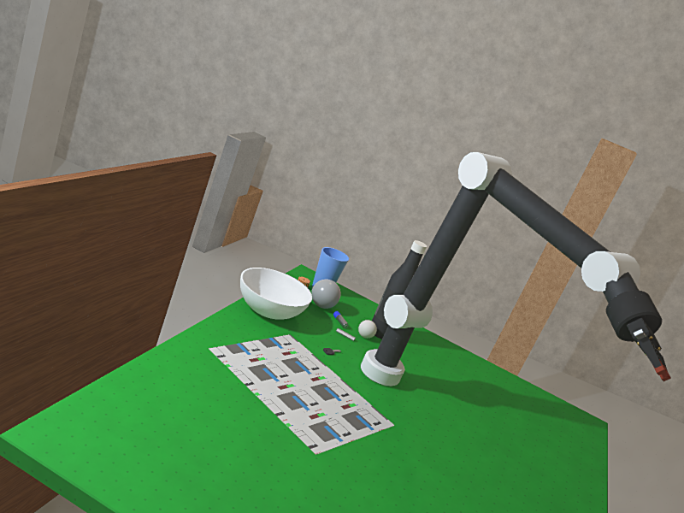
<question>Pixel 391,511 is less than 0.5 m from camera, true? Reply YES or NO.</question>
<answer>NO.</answer>
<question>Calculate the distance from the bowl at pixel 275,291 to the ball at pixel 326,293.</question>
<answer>0.11 m.</answer>
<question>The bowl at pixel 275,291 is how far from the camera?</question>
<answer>1.54 m.</answer>
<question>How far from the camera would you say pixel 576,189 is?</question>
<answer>2.82 m.</answer>
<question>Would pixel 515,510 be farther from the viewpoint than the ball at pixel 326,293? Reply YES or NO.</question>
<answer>NO.</answer>
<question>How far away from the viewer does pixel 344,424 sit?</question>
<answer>1.21 m.</answer>
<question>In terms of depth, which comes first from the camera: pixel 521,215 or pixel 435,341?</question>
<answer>Pixel 521,215.</answer>
